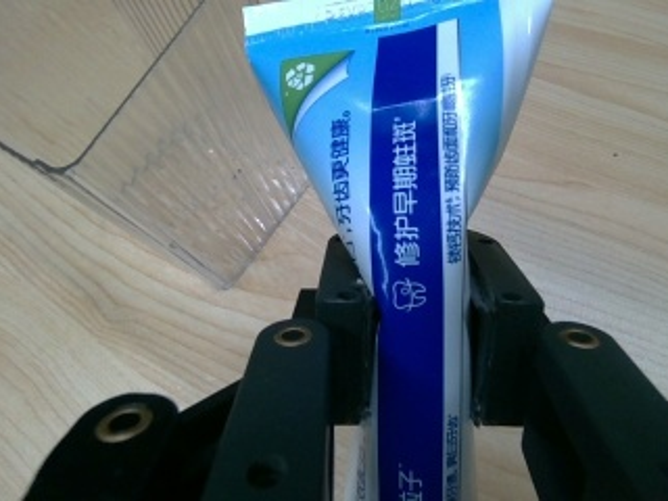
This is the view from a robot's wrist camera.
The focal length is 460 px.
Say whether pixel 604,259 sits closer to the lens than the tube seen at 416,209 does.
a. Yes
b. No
b

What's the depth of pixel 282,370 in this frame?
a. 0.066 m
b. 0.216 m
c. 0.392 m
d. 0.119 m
a

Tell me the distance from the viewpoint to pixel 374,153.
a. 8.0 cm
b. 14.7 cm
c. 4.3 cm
a

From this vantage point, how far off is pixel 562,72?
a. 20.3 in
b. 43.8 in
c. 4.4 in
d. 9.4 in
d

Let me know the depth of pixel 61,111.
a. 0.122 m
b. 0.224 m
b

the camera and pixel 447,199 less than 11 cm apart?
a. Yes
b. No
a

